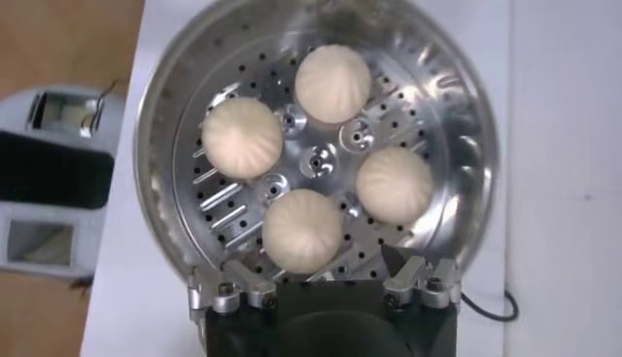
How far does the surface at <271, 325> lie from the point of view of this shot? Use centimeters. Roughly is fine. 14 centimetres.
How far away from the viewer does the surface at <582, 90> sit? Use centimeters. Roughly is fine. 46 centimetres.
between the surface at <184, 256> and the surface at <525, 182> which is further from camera The surface at <525, 182>.
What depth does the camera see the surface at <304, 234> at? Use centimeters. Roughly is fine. 26 centimetres.
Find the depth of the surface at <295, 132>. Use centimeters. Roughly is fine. 33 centimetres.
